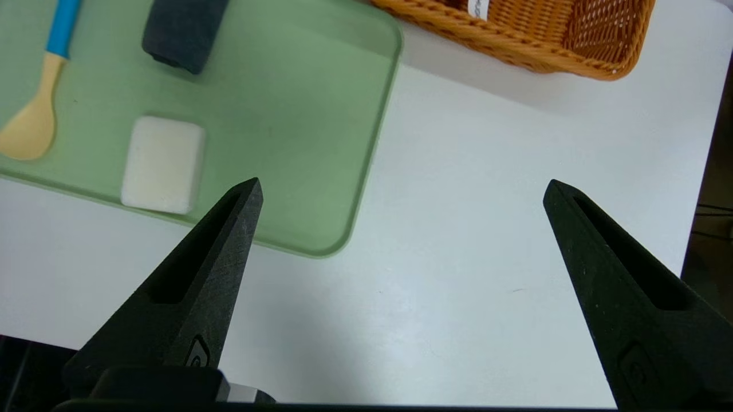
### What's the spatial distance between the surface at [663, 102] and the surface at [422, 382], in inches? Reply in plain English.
The distance separating the surface at [663, 102] and the surface at [422, 382] is roughly 17.5 in.

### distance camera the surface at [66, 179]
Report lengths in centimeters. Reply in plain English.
Looking through the camera, the surface at [66, 179] is about 35.6 cm away.

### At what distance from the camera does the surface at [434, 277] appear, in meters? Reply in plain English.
From where the picture was taken, the surface at [434, 277] is about 0.404 m away.

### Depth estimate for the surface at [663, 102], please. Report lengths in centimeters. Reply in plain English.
In this image, the depth of the surface at [663, 102] is roughly 45.3 cm.

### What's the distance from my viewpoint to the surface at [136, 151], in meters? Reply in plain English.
The estimated depth of the surface at [136, 151] from the camera is 0.339 m.

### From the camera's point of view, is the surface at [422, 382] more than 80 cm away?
No

